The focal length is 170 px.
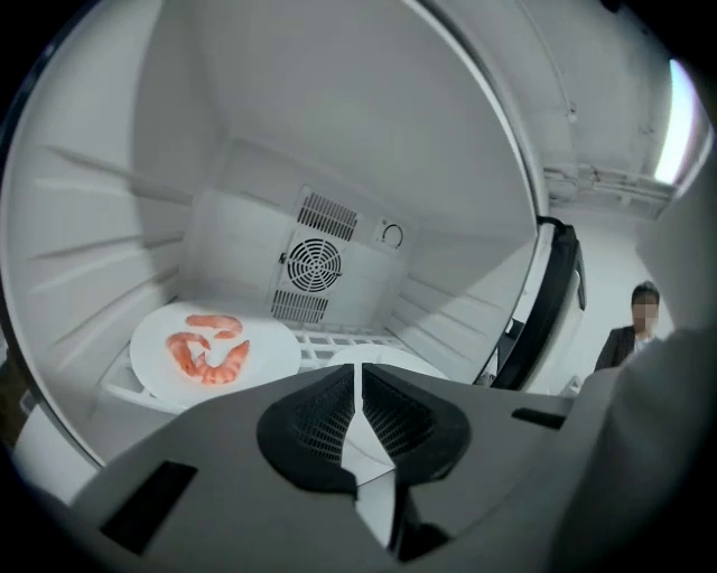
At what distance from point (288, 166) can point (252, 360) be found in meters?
0.231

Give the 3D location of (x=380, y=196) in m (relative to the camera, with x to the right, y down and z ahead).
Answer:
(0.039, -0.134, 0.244)

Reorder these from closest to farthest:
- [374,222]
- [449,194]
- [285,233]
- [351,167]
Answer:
[449,194], [351,167], [285,233], [374,222]

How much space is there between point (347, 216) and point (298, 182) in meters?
0.087

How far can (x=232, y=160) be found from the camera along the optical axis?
0.154 metres

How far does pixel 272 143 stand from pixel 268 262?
0.507 feet

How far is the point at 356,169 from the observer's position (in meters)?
0.187

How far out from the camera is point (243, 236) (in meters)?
0.193

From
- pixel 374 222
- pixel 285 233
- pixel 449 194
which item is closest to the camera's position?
pixel 449 194

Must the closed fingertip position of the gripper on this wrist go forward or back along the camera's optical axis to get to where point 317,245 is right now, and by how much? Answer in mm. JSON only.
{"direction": "forward", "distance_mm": 124}

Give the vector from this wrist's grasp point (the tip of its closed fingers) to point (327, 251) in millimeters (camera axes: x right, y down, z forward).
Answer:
(-48, -100, 133)

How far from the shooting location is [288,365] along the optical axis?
0.458 ft

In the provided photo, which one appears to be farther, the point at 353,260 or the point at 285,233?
the point at 353,260

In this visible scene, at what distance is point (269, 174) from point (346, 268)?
178mm

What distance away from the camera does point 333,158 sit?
0.174 m

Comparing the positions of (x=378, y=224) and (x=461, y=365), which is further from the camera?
(x=378, y=224)

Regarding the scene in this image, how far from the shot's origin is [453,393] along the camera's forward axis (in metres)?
0.058

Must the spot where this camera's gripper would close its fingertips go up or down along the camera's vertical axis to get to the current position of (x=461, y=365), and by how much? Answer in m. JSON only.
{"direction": "down", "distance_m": 0.062}

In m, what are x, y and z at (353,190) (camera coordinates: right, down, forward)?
(-0.003, -0.139, 0.237)

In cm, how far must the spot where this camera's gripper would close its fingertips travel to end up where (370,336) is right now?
18.4

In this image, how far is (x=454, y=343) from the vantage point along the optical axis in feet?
0.706

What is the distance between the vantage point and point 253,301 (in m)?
0.225

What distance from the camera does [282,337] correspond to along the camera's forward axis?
17.4cm

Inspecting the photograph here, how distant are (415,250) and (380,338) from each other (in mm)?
178

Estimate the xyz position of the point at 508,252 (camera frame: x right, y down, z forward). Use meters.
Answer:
(0.200, -0.040, 0.176)

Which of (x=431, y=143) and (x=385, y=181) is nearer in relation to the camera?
(x=431, y=143)

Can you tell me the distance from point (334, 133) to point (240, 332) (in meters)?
0.217
